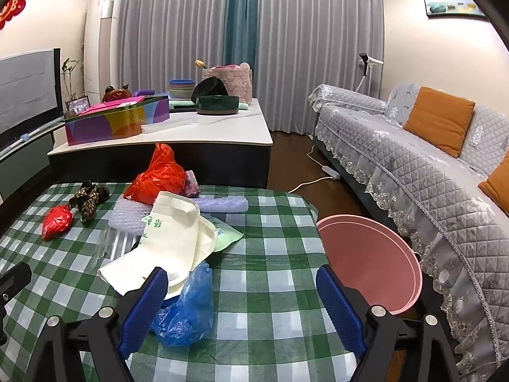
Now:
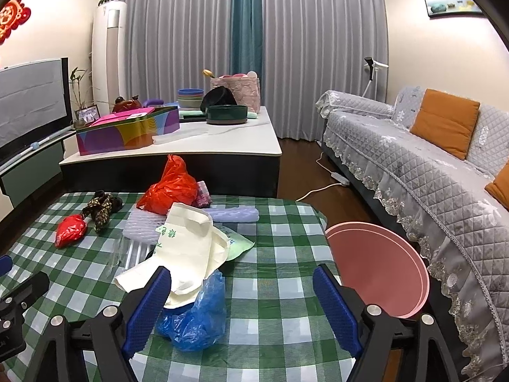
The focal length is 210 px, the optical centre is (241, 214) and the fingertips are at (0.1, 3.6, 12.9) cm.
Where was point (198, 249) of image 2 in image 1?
[184, 239]
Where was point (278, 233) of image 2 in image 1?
[267, 224]
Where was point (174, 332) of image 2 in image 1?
[159, 327]
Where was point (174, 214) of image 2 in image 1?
[160, 203]
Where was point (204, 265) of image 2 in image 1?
[190, 257]
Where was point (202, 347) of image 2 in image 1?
[189, 342]
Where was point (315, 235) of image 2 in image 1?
[306, 227]
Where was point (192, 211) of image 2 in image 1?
[178, 200]
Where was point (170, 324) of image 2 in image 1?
[155, 318]
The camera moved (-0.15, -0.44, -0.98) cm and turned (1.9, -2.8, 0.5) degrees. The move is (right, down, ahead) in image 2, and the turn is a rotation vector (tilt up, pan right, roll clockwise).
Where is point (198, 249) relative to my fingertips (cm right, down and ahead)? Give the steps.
Same point in image 1: (184, 239)
Lens distortion: small
Corrected for the turn = (184, 239) rotated by (-1.9, 2.8, -0.5) degrees = (195, 246)
Parallax in x = 195 − 198 = -3 px, too small to triangulate
Estimated depth ≈ 24.1 cm
Right of the camera ≈ -5.1 cm
Down from the camera ≈ 4.1 cm
Offset = (right, down, depth) − fingertips = (-5.1, 4.1, 24.1) − (0.1, 3.6, 12.9) = (-5.2, 0.5, 11.2) cm
Between the fingers? no
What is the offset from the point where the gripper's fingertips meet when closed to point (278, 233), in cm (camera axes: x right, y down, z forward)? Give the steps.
Same point in image 1: (267, 224)
Lens distortion: small
Corrected for the turn = (267, 224) rotated by (-1.9, 2.8, -0.5) degrees = (278, 231)
Parallax in y = 231 − 233 = -2 px, too small to triangulate
Estimated depth ≈ 34.2 cm
Right of the camera = (x − centre x) × depth / focal length = (278 − 241) × 34.2 / 210 = 6.0 cm
Down from the camera = (y − centre y) × depth / focal length = (233 − 214) × 34.2 / 210 = 3.1 cm
Offset = (right, down, depth) − fingertips = (6.0, 3.1, 34.2) − (0.1, 3.6, 12.9) = (5.9, -0.5, 21.3) cm
Between the fingers? no
